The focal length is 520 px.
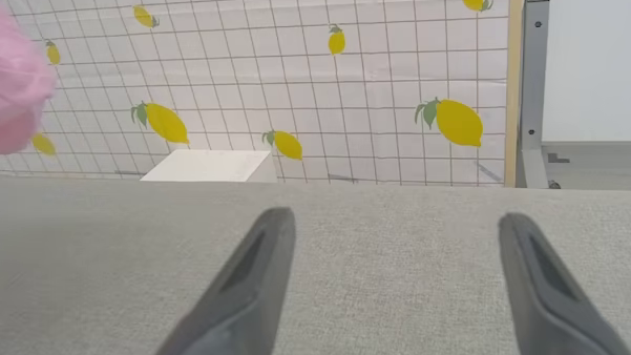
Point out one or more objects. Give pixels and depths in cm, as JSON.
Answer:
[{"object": "lemon-patterned partition", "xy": [295, 11], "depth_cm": 87.4}]

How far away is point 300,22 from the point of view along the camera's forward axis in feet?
2.89

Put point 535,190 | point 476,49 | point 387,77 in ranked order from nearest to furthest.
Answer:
point 535,190, point 476,49, point 387,77

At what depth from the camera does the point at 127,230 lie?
43.1 centimetres

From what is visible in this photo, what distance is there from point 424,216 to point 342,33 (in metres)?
0.55

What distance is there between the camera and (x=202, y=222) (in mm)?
427

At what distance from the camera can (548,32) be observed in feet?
2.91

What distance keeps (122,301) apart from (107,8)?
0.79 meters

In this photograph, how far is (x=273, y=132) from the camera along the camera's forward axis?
1.01 metres

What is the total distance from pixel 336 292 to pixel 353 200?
0.400 ft

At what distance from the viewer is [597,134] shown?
955 mm

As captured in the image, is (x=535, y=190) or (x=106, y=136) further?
(x=106, y=136)

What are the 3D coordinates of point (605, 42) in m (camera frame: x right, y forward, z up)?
(0.514, 0.866, 0.240)

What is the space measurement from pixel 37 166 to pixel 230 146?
19.91 inches

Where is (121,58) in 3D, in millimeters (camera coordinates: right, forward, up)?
(-365, 1038, 228)

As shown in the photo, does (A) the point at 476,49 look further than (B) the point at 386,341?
Yes

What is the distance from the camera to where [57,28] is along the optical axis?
41.34 inches

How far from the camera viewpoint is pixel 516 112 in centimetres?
83.3
